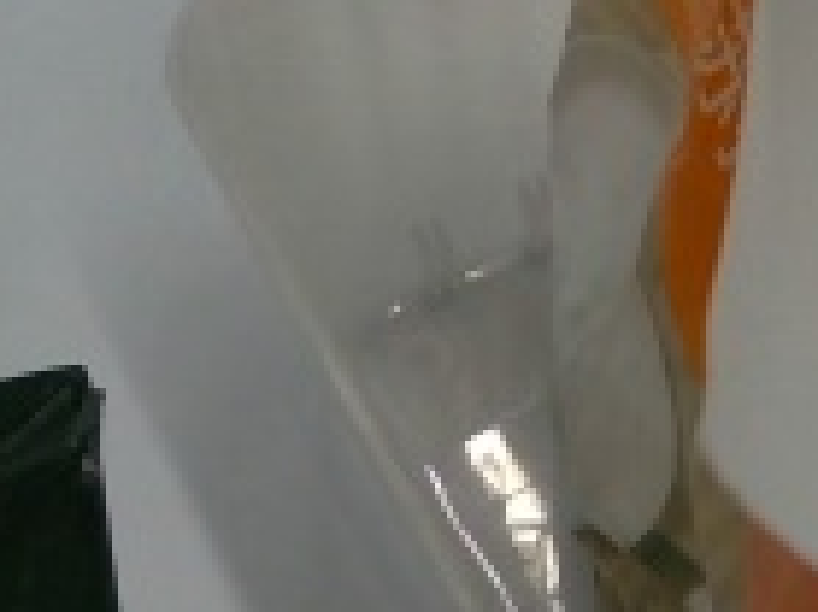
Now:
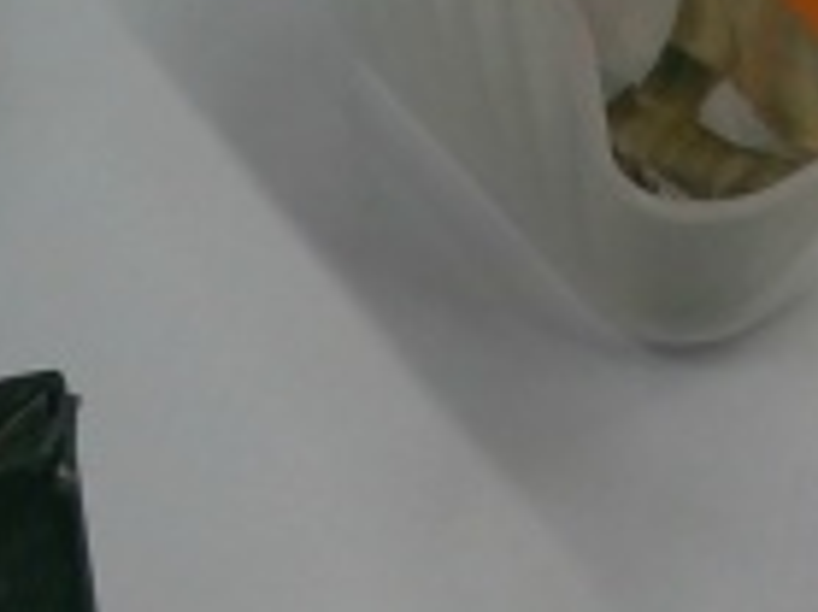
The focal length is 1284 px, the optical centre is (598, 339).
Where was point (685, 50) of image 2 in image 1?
[672, 541]
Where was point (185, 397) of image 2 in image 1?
out of view
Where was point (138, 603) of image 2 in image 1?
out of view
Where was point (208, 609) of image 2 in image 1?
out of view
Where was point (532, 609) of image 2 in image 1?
out of view
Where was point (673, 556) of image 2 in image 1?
out of view
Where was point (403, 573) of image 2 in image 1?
out of view
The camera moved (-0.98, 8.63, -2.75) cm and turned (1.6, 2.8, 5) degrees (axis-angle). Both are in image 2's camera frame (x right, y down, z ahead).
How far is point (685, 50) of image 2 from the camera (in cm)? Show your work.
Same point in image 1: (672, 541)
Lens distortion: small
Corrected for the turn = (672, 541) rotated by (-1.6, -2.8, -5) degrees = (628, 573)
Shift in y = 573 - 50 = 523 px
Pixels from centre = 573 - 339 = 234 px
Depth = (focal length * move down - pixels from centre * move ahead) / shift = (1284 * 8.63 - 234 * (-2.75)) / 523 = (11080.92 - (-643.5)) / 523 = 11724.42 / 523 = 22.4 cm
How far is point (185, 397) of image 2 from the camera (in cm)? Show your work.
Same point in image 1: out of view, so can't triangulate
Estimated depth ~ 23.9 cm
